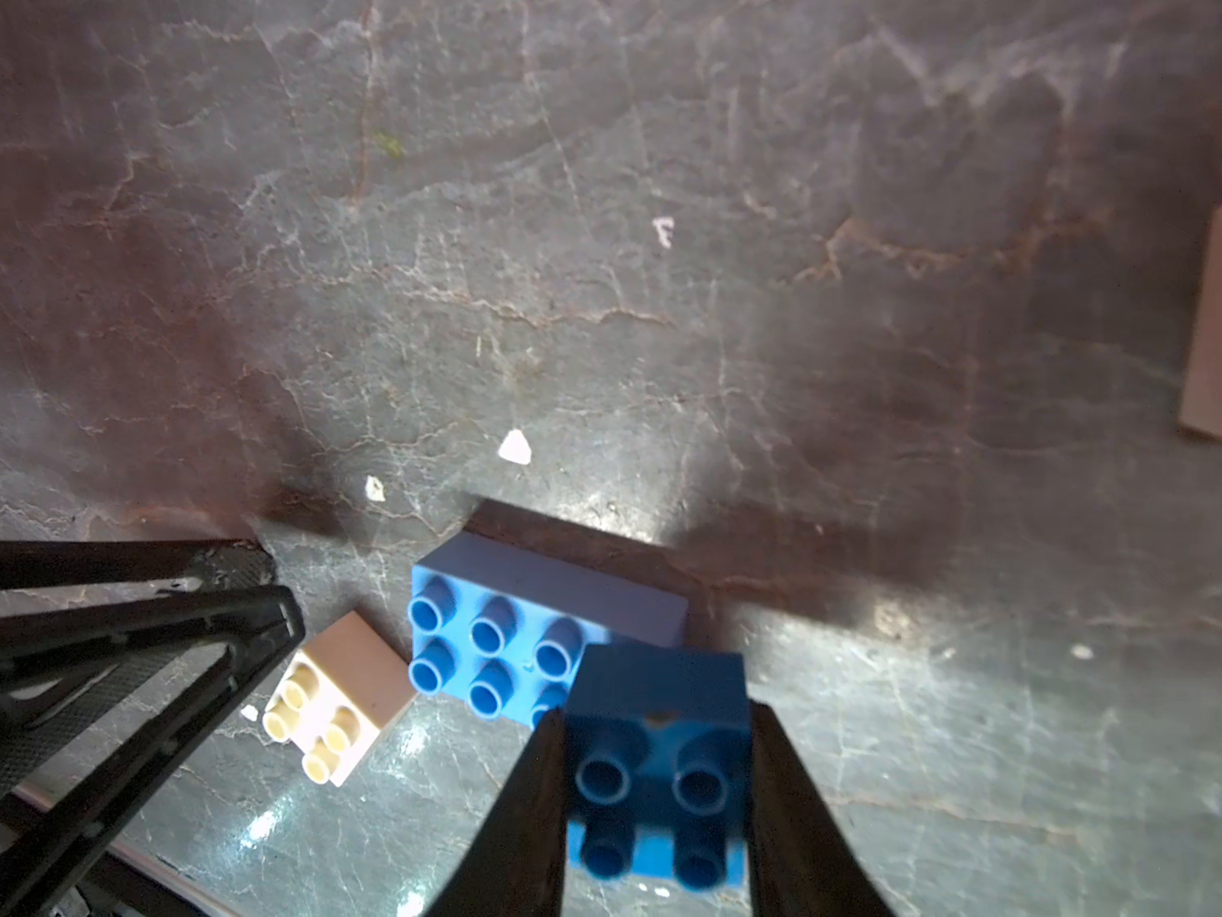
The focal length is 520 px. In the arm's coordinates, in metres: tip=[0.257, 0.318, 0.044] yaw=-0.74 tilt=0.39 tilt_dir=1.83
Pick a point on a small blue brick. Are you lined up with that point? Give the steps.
Small blue brick: pixel (657, 763)
Where the gripper would land: (647, 743)
Offset right in the image ≈ 0.005 m
Offset up in the image ≈ 0.003 m
Image right, in the arm's axes = (cos(yaw), sin(yaw)) = (cos(-0.74), sin(-0.74)) = (0.738, -0.674)
Image up, in the arm's axes = (-sin(yaw), cos(yaw)) = (0.674, 0.738)
Move = offset right × image right + offset up × image up = 0.005 × (0.738, -0.674) + 0.003 × (0.674, 0.738) = (0.006, -0.001) m
Target = tip + move = (0.257, 0.318) + (0.006, -0.001) = (0.263, 0.317) m
Distance to move = √(0.006² + (-0.001)²) = 0.006 m
Lined up (within 0.02 m)? 0.006 < 0.02, so yes
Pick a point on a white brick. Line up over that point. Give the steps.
White brick: pixel (333, 699)
Where the gripper would land: (647, 743)
Offset right in the image ≈ -0.096 m
Offset up in the image ≈ -0.027 m (measured in the arm's xy plane; from this camera angle, the point appears above the landing spot)
Image right, in the arm's axes = (cos(yaw), sin(yaw)) = (cos(-0.74), sin(-0.74)) = (0.738, -0.674)
Image up, in the arm's axes = (-sin(yaw), cos(yaw)) = (0.674, 0.738)
Move = offset right × image right + offset up × image up = -0.096 × (0.738, -0.674) + (-0.027) × (0.674, 0.738) = (-0.089, 0.045) m
Target = tip + move = (0.257, 0.318) + (-0.089, 0.045) = (0.168, 0.363) m
Distance to move = √((-0.089)² + 0.045²) = 0.100 m
Already lined up (within 0.02 m)? 0.100 ≥ 0.02, so no
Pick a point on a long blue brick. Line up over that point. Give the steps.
Long blue brick: pixel (522, 619)
Where the gripper would land: (647, 743)
Offset right in the image ≈ -0.034 m
Offset up in the image ≈ 0.009 m
Image right, in the arm's axes = (cos(yaw), sin(yaw)) = (cos(-0.74), sin(-0.74)) = (0.738, -0.674)
Image up, in the arm's axes = (-sin(yaw), cos(yaw)) = (0.674, 0.738)
Move = offset right × image right + offset up × image up = -0.034 × (0.738, -0.674) + 0.009 × (0.674, 0.738) = (-0.019, 0.030) m
Target = tip + move = (0.257, 0.318) + (-0.019, 0.030) = (0.238, 0.348) m
Distance to move = √((-0.019)² + 0.030²) = 0.036 m
Already lined up (within 0.02 m)? 0.036 ≥ 0.02, so no
